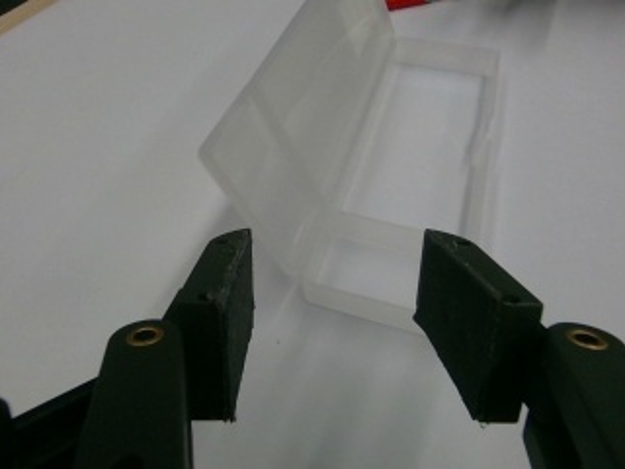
Between pixel (8, 85) and pixel (38, 151), the greater distance from the camera belongs to pixel (8, 85).
Pixel (266, 153) appears at a camera distance of 17.3 centimetres.
The vector from pixel (266, 153) to the case at (375, 184) has a length of 9.2 centimetres.
Looking at the case at (375, 184) and pixel (262, 110), the one further back is the case at (375, 184).
distance from pixel (38, 151) to pixel (47, 163) is roughly 1.6 centimetres
